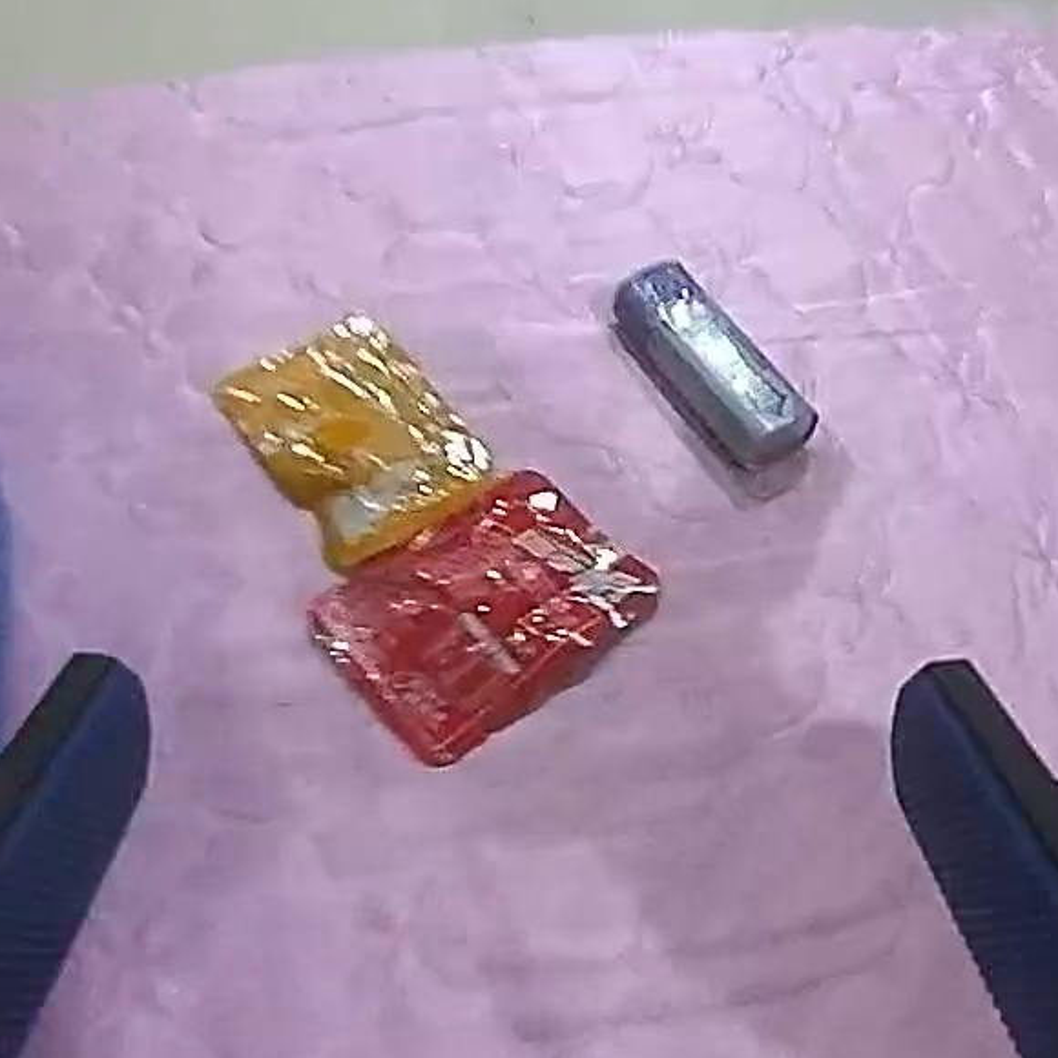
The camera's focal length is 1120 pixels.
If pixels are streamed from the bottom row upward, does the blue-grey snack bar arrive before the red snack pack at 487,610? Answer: no
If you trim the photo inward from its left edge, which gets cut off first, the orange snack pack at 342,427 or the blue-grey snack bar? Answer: the orange snack pack
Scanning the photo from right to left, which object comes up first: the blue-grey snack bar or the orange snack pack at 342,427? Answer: the blue-grey snack bar
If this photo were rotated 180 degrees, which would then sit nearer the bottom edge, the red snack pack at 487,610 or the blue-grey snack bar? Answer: the blue-grey snack bar
